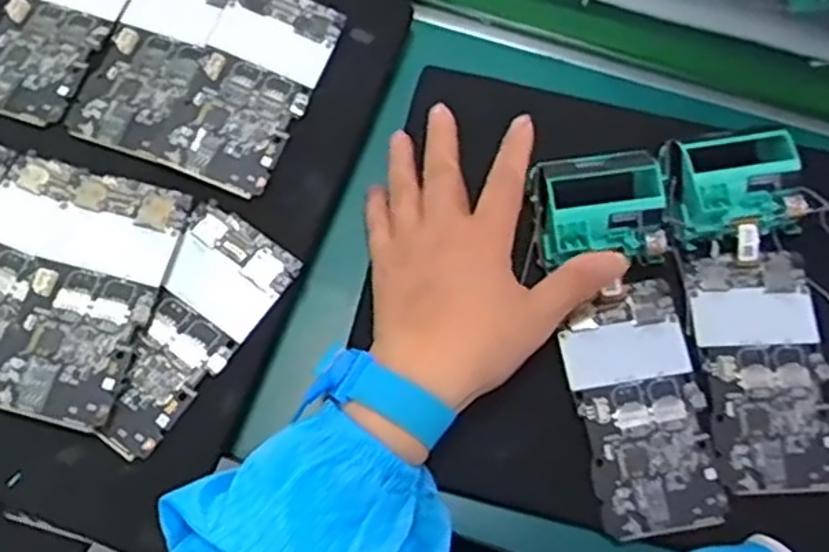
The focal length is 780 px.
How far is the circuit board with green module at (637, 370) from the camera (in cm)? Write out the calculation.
Edge pixels: (578, 158), (654, 537)
True size ≈ 20.9 cm
Size in the image = √((654 − 578)² + (537 − 158)²) = 387 px
Distance = focal length × true size ÷ size in the image = 780 × 20.9 ÷ 387 = 42.1 cm
